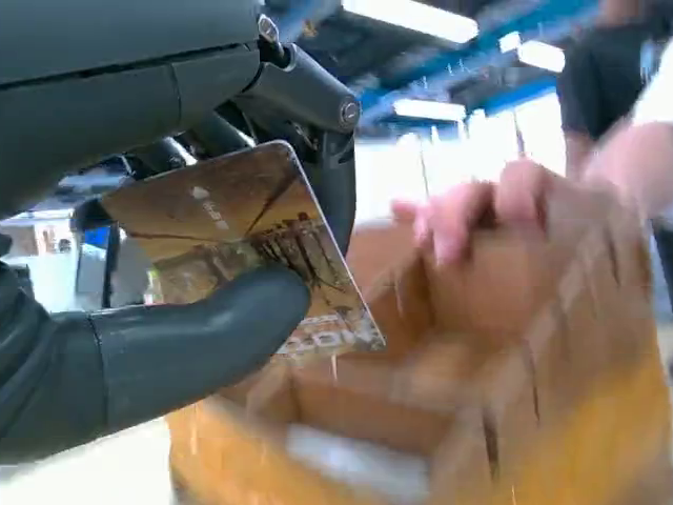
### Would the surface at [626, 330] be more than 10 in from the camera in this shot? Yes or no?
no

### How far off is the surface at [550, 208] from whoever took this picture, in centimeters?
about 21 cm

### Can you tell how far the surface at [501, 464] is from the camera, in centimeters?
about 13 cm

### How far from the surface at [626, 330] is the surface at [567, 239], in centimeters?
about 5 cm

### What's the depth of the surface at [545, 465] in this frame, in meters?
about 0.14 m

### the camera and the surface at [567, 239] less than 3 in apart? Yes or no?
no

